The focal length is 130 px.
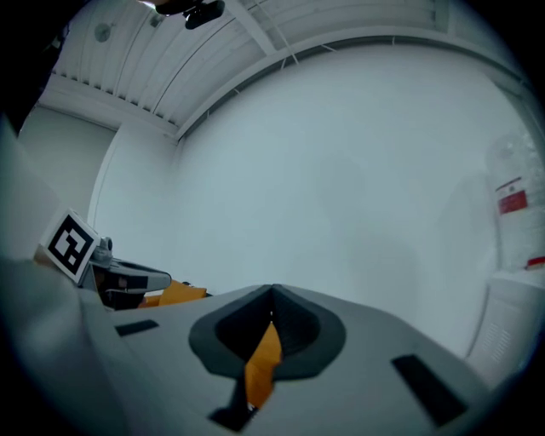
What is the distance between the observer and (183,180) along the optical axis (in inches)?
52.18

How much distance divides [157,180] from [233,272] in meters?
1.769

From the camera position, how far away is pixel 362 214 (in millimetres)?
445

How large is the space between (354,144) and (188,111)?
2185 millimetres

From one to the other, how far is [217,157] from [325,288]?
1.207 metres

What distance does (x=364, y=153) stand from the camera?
463mm

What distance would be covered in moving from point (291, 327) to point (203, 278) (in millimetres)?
1032

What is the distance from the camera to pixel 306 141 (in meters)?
0.618

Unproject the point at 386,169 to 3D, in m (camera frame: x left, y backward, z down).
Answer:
(-0.467, -0.409, -0.205)

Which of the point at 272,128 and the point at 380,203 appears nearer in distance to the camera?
the point at 380,203

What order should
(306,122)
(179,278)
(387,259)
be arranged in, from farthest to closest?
(179,278), (306,122), (387,259)

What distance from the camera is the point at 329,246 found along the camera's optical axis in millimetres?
492

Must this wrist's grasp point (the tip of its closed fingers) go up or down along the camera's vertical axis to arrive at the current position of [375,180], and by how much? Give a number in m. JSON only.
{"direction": "up", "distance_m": 0.214}

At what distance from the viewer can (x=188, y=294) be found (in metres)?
0.746

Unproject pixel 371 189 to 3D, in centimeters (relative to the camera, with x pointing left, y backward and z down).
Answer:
(-39.7, -43.6, -12.1)

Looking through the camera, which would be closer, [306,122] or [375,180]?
[375,180]

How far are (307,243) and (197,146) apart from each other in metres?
1.669

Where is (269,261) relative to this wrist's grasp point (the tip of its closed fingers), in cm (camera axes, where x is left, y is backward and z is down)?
(0.7, -51.3, 15.1)

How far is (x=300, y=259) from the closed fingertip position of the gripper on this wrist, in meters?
0.473

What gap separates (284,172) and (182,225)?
1127 millimetres

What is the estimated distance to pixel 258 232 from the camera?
26.63 inches

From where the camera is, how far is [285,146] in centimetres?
67.8

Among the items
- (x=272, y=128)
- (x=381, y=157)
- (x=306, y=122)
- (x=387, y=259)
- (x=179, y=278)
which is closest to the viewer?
(x=387, y=259)

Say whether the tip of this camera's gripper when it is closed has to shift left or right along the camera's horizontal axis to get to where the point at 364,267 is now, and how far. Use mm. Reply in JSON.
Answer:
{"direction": "right", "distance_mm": 355}

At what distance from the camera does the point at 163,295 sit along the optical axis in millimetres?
789

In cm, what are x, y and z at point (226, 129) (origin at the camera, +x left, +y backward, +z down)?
(42.8, -103.7, -84.9)

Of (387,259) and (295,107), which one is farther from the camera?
(295,107)
